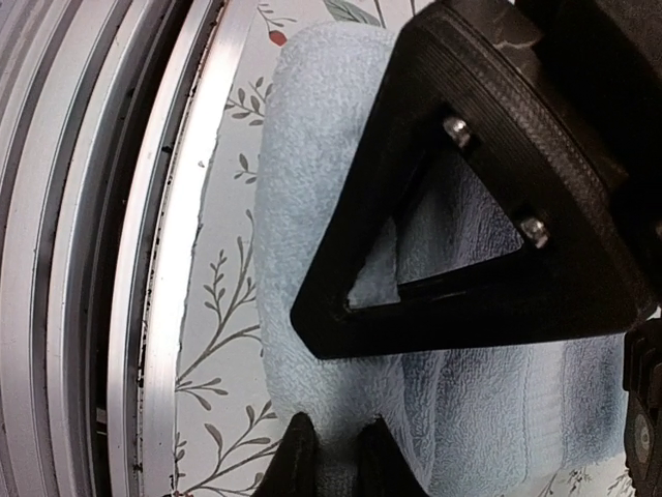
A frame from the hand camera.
Q: How far from the camera would you say the spot at pixel (130, 387) is? [millimeters] Number only.
A: 128
Q: Measure how much further back the spot at pixel (172, 139) is relative to the spot at pixel (455, 104). [millimeters] Number only.
A: 84
Q: So how far away from us is the spot at pixel (245, 23) in this picture? [millimeters] Number only.
A: 122
Q: What's the distance to the spot at pixel (246, 216) from the camera position? [millimeters] Number only.
A: 118
Q: How far into the scene is the spot at pixel (213, 303), counting from the camera? [millimeters] Number only.
A: 116
Q: Estimate depth: the spot at pixel (263, 375). [millimeters] Number only.
A: 118
Q: How far is the spot at pixel (172, 139) located from the spot at pixel (245, 23)? [millimeters] Number only.
A: 58
